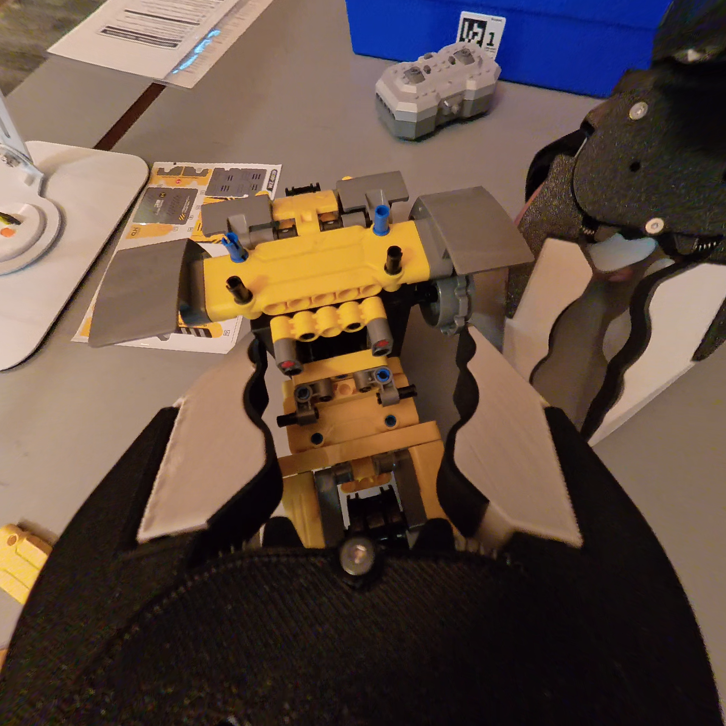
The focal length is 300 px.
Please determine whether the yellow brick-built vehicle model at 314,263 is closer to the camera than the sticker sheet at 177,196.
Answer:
yes
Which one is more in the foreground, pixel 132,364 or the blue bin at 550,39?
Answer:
pixel 132,364
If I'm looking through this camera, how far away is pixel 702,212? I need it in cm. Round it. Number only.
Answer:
12
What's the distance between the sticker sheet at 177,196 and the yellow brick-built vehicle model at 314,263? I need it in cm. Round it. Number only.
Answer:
27
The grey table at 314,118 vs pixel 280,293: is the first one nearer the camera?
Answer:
no
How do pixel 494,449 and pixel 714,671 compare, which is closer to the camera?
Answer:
pixel 494,449
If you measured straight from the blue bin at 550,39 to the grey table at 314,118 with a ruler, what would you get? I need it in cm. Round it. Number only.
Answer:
22
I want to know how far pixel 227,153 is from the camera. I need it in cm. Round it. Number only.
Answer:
30
